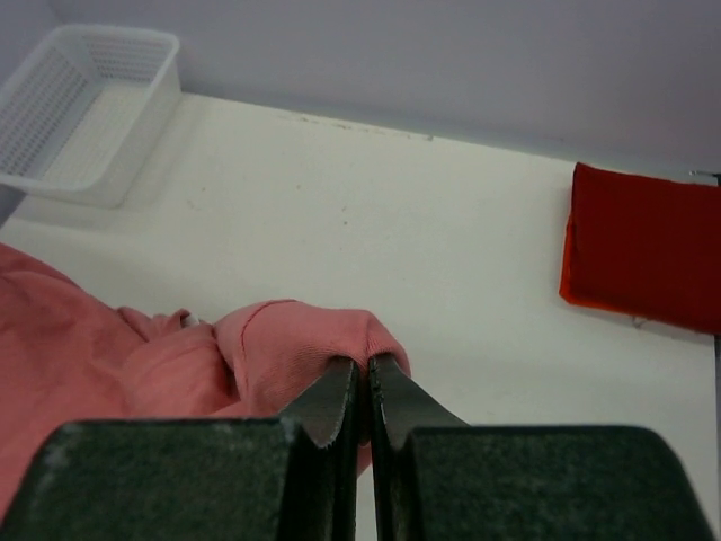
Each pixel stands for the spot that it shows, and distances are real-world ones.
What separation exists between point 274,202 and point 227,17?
302 mm

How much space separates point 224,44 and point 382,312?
0.533 meters

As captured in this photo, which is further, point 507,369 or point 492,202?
point 492,202

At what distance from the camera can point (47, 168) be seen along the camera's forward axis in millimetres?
789

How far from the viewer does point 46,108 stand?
0.795m

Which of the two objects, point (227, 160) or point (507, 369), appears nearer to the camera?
point (507, 369)

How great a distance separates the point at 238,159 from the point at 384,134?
0.258 metres

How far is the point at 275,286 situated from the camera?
2.154 ft

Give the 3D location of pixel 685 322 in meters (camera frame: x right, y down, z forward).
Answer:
(0.400, 0.057, 0.555)

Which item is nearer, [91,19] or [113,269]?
[113,269]

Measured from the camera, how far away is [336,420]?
0.076 meters

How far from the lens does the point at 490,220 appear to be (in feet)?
2.233

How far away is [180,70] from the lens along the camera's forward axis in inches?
32.63

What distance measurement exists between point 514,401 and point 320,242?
0.356m

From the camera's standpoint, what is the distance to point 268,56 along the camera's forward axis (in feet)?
2.445

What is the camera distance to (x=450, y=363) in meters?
0.590

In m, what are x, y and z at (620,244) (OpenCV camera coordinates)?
(0.331, -0.044, 0.581)
